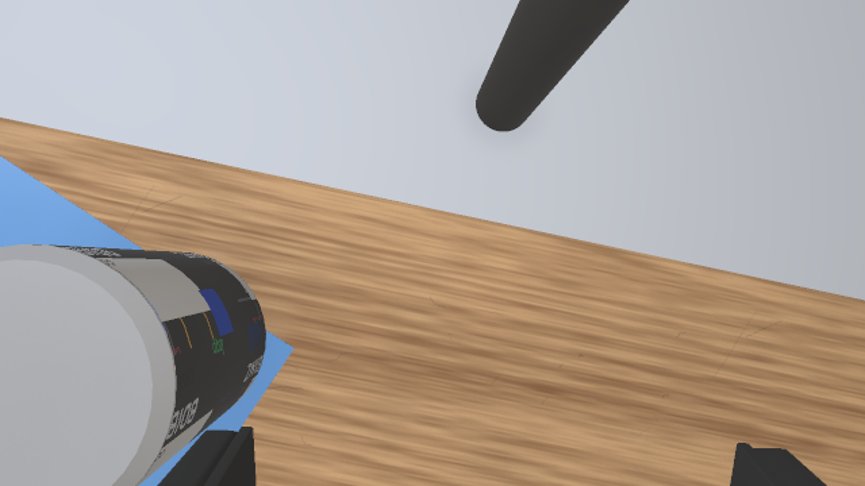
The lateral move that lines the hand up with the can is 0.091 metres to the left.
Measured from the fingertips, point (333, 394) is 0.161 metres away.
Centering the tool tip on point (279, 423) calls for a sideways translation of 0.081 metres to the left.
